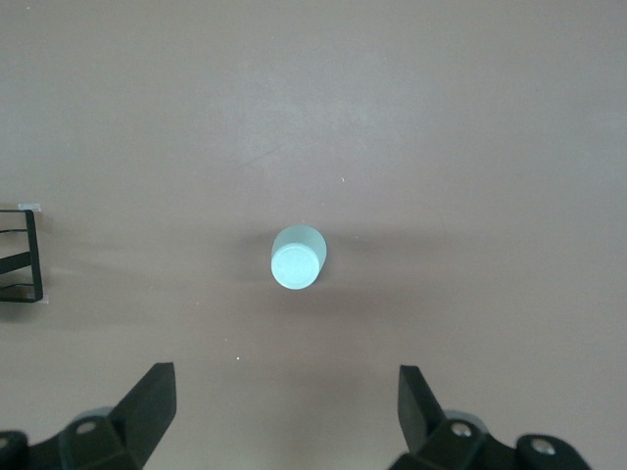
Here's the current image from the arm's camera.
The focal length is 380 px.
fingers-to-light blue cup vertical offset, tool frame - 1.3 centimeters up
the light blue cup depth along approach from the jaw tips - 27.6 centimeters
